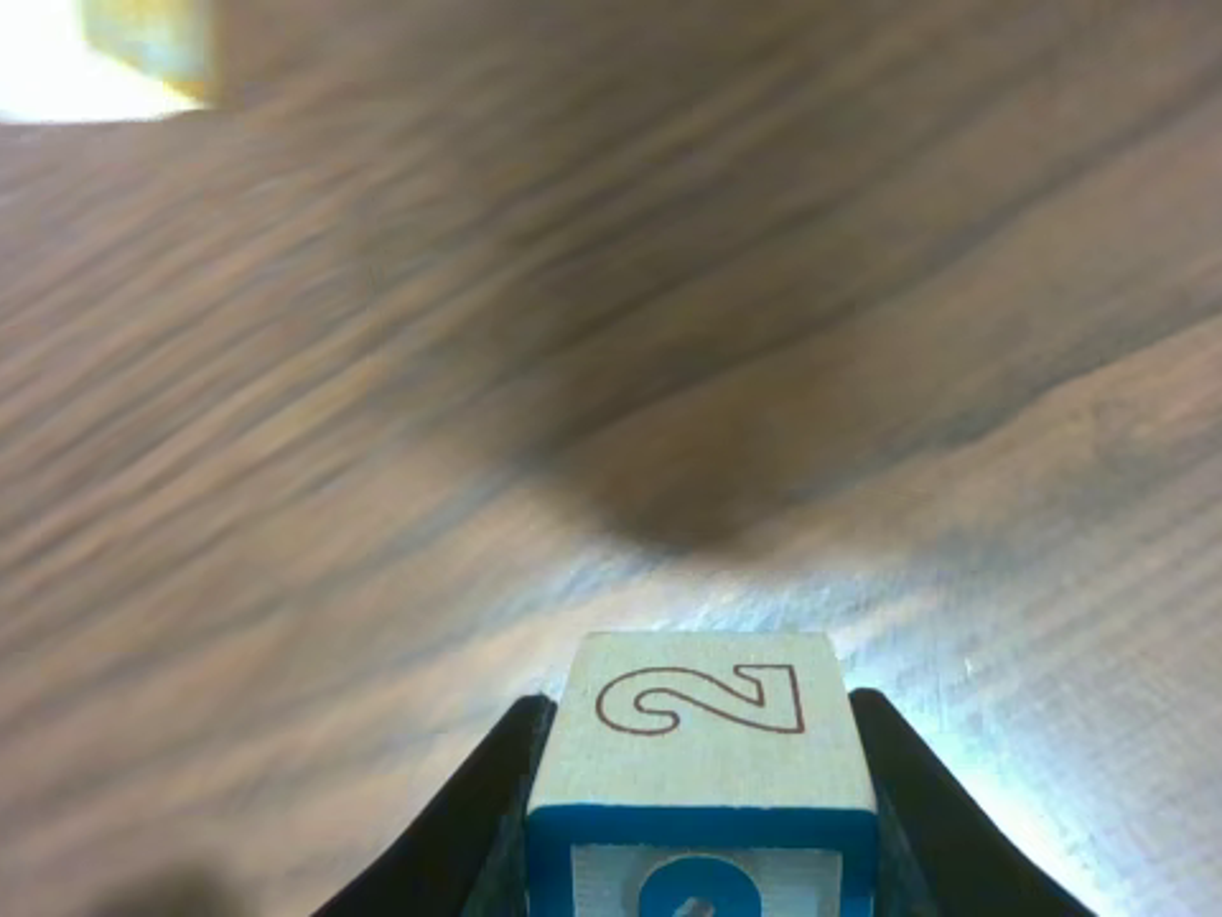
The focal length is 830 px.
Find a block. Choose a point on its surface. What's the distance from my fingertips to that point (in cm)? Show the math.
Where the fingertips would meet: at (683, 758), depth ~ 9.5 cm
Block: at (701, 801), depth ~ 7.1 cm
Forward = object depth - fingertip depth = 7.1 - 9.5 = -2.4 cm
Right of the fingertips ~ 0.2 cm
Down from the fingertips ~ -0.5 cm
Total distance = sqrt(forward**2 + right**2 + down**2) = sqrt((-2.4)**2 + 0.2**2 + (-0.5)**2) = 2.5 cm
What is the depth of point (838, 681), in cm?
9.0
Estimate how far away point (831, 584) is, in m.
0.14
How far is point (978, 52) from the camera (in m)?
0.12
